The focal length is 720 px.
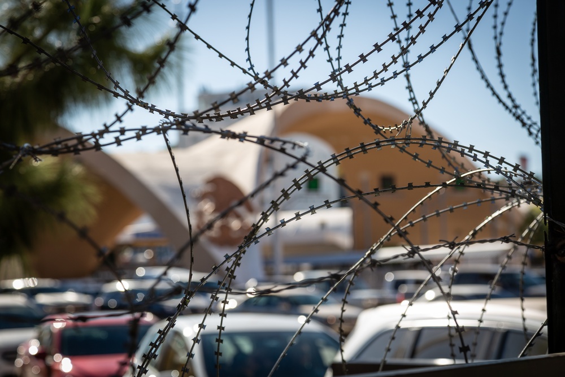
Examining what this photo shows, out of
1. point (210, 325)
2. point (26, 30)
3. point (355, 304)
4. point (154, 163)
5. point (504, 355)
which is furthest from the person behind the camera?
point (154, 163)

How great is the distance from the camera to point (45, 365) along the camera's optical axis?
24.0 feet

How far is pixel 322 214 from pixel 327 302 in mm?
41481

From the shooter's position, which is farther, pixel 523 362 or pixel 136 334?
pixel 136 334

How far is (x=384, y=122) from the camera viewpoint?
104 feet

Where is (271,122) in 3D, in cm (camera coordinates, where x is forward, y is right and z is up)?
(2947, -45, 271)

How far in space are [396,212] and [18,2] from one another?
3797 cm

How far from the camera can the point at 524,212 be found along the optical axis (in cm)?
3447

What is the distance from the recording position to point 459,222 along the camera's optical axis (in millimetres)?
43188

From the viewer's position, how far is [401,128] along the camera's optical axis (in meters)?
2.13

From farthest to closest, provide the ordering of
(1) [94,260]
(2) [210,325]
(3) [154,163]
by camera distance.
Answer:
(1) [94,260]
(3) [154,163]
(2) [210,325]

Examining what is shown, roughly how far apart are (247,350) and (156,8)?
4.80 metres

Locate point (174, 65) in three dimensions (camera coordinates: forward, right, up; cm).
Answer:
(1002, -151, 172)

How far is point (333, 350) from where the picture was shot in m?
5.71

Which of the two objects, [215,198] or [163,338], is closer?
[163,338]

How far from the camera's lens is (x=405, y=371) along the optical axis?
1556 millimetres

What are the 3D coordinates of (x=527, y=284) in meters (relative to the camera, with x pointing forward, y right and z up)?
(17.89, 6.10, -2.39)

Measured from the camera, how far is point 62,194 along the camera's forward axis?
1017 cm

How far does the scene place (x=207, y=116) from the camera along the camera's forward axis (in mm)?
1902

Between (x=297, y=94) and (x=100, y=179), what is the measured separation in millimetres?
32407

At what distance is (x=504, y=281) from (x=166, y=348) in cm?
1328

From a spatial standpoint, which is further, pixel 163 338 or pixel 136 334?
pixel 136 334

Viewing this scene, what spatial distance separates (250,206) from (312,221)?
89.5ft
